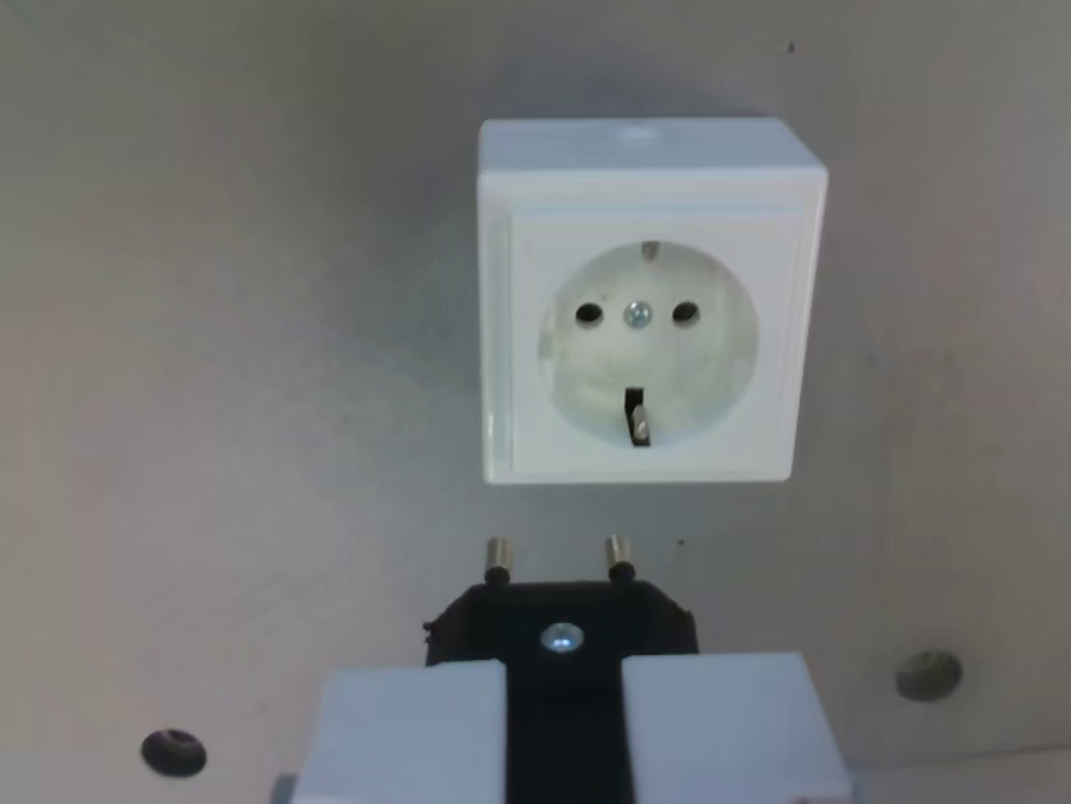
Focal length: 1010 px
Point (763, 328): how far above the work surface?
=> About 5.0 cm
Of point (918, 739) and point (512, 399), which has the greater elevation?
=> Point (512, 399)
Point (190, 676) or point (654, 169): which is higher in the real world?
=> Point (654, 169)
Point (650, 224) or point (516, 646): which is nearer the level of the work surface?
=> Point (650, 224)
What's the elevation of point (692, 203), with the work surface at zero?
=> About 4.8 cm
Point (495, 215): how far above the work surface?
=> About 4.8 cm
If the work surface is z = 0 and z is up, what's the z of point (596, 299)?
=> About 3.4 cm
